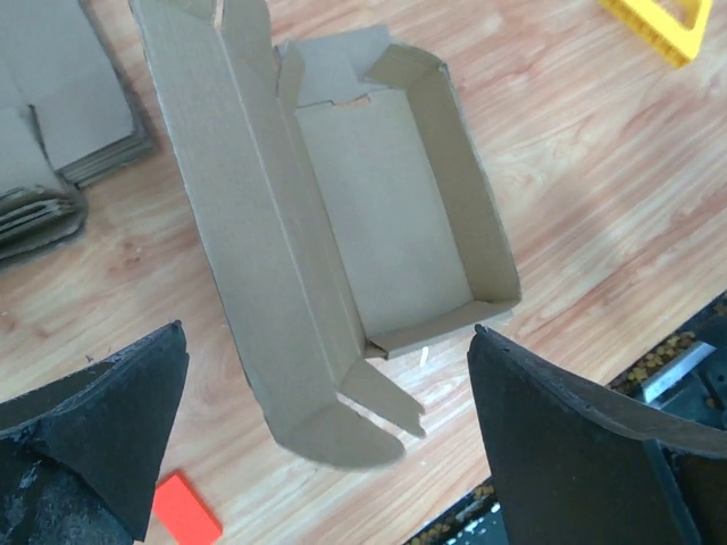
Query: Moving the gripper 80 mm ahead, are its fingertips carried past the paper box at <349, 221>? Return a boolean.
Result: False
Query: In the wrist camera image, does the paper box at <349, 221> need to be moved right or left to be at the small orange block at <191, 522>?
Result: Left
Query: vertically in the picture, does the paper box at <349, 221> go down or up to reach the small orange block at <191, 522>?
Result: Down
